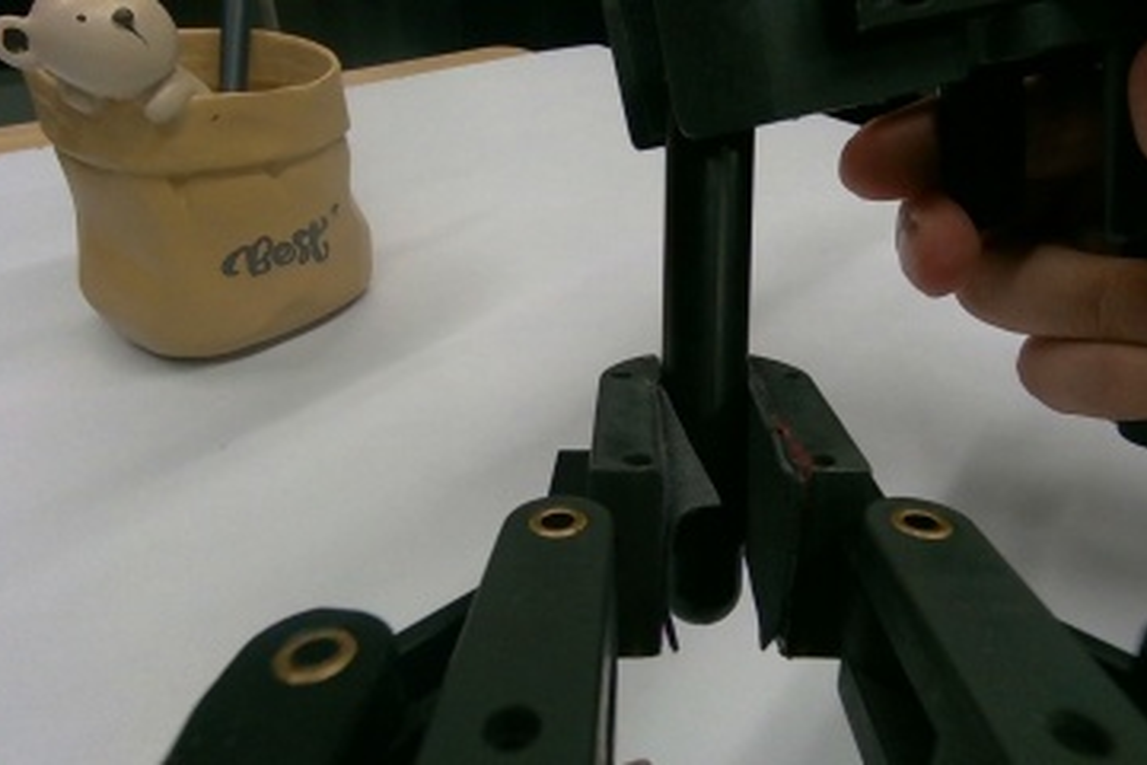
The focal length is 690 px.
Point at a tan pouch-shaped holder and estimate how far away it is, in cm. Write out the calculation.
Pixel: (224, 247)
Edge pixels: (189, 102), (233, 350)
Size in pixels = √((233 - 189)² + (350 - 102)²) = 252 px
Physical size ≈ 7.0 cm
Depth = focal length × physical size / size in pixels = 690 × 7.0 / 252 = 19.2 cm
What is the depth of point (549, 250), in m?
0.288
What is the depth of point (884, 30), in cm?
8.7
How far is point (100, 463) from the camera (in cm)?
17.6
